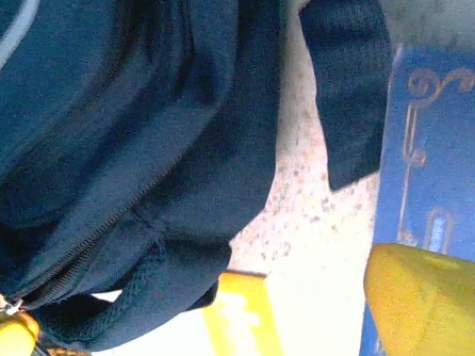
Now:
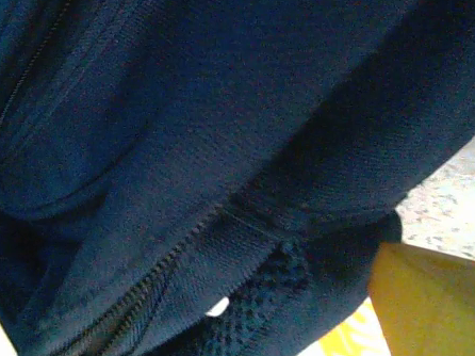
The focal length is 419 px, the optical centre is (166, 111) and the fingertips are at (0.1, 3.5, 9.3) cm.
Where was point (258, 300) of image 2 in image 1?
[144, 269]
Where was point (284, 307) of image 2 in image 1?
[155, 272]
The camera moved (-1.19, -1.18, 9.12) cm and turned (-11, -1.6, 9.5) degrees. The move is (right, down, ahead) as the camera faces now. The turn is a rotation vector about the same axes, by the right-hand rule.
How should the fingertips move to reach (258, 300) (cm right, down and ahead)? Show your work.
Same point in image 1: (144, 269)
Lens distortion: small
Corrected for the turn = (144, 269) rotated by (11, 1.6, -9.5) degrees = (175, 183)
Disparity in y = 183 - 300 = -117 px
Pixels from centre = 183 - 111 = 72 px
Depth = (focal length × move down - pixels from centre × move ahead) / disparity = (419 × (-1.18) - 72 × 9.12) / (-117) = (-494.42 - 656.64) / (-117) = -1151.06 / (-117) = 9.8 cm
Right of the camera = (x - centre x) × depth / focal length = (258 - 166) × 9.8 / 419 = 2.2 cm
Down from the camera = (y - centre y) × depth / focal length = (300 - 111) × 9.8 / 419 = 4.4 cm
From the fingertips = (right, down, depth) - fingertips = (2.2, 4.4, 9.8) - (0.1, 3.5, 9.3) = (2.1, 0.9, 0.5) cm
Would closing now pinch that exact spot? maybe
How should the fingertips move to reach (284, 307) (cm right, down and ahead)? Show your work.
Same point in image 1: (155, 272)
Lens distortion: small
Corrected for the turn = (155, 272) rotated by (11, 1.6, -9.5) degrees = (186, 184)
Disparity in y = 184 - 307 = -123 px
Pixels from centre = 184 - 111 = 73 px
Depth = (focal length × move down - pixels from centre × move ahead) / disparity = (419 × (-1.18) - 73 × 9.12) / (-123) = (-494.42 - 665.76) / (-123) = -1160.18 / (-123) = 9.4 cm
Right of the camera = (x - centre x) × depth / focal length = (284 - 166) × 9.4 / 419 = 2.6 cm
Down from the camera = (y - centre y) × depth / focal length = (307 - 111) × 9.4 / 419 = 4.4 cm
From the fingertips = (right, down, depth) - fingertips = (2.6, 4.4, 9.4) - (0.1, 3.5, 9.3) = (2.5, 0.9, 0.1) cm
Would closing now pinch that exact spot? maybe
